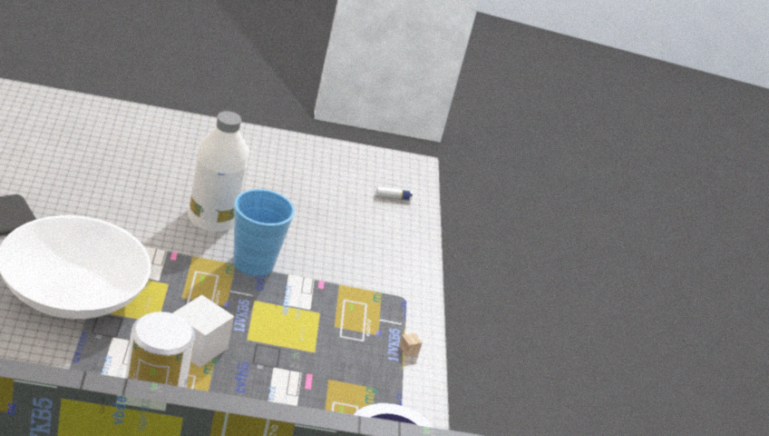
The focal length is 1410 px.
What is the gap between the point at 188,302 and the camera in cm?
170.9

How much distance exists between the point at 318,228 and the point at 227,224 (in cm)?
12.7

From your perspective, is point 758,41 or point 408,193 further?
point 758,41

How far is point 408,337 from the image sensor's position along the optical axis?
1713 mm

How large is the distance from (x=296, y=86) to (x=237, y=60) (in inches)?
7.33

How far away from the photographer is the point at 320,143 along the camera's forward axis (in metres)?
2.057

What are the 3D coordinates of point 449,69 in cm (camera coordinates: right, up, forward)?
(16.5, 37.7, 358.9)

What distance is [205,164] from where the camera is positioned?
70.12 inches

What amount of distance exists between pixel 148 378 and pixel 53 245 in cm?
31.9

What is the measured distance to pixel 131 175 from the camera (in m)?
1.894

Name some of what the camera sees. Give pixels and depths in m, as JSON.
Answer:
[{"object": "cube", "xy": [410, 344], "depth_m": 1.702}, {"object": "battery", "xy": [394, 193], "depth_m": 1.970}]

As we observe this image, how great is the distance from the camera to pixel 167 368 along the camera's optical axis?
4.803ft

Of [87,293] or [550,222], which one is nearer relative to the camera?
[87,293]

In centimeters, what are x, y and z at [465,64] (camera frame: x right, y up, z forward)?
(23.6, 44.6, 410.1)

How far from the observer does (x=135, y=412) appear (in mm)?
1094

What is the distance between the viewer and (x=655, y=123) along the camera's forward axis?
4.048m

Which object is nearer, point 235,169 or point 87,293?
point 87,293

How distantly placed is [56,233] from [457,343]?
1479 millimetres
